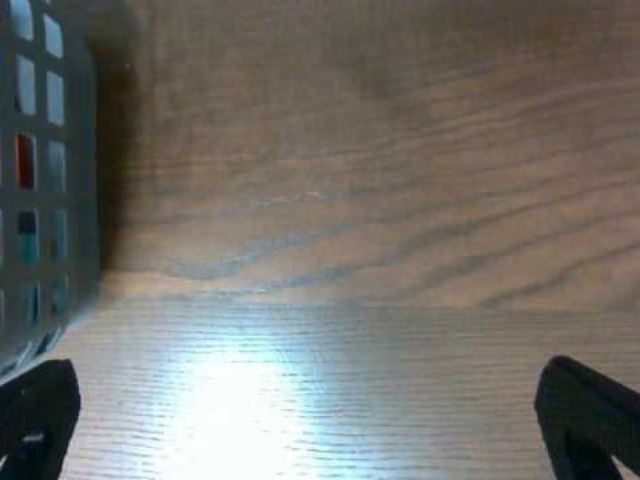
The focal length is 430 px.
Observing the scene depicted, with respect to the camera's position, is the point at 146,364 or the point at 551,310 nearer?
the point at 551,310

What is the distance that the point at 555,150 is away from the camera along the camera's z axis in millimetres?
235

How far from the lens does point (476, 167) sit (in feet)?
0.791

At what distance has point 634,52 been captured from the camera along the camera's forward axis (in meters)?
0.227

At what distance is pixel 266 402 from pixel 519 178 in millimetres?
197

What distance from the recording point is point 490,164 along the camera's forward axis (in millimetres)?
240

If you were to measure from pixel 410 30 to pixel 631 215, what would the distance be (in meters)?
0.156

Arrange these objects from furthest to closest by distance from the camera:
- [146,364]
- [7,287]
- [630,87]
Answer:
[146,364], [630,87], [7,287]

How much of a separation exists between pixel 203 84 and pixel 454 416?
0.809ft

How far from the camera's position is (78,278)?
9.70 inches

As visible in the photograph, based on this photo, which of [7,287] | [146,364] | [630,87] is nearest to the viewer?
[7,287]

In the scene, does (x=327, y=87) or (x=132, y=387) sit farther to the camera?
(x=132, y=387)

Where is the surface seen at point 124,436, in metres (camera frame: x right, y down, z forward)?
(-0.129, 0.130, 0.282)

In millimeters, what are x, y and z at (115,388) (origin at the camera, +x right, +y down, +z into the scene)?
(-135, 98, 281)

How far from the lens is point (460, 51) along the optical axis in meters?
0.239

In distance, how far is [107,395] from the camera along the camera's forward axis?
0.926 feet

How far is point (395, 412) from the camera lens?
25.4 centimetres

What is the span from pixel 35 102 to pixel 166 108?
7.6 centimetres

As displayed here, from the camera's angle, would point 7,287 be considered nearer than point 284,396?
Yes

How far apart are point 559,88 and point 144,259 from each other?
0.261 metres

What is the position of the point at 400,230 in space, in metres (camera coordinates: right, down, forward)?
(0.046, -0.006, 0.249)

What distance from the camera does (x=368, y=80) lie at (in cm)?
24.8

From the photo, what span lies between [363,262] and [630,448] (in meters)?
0.190
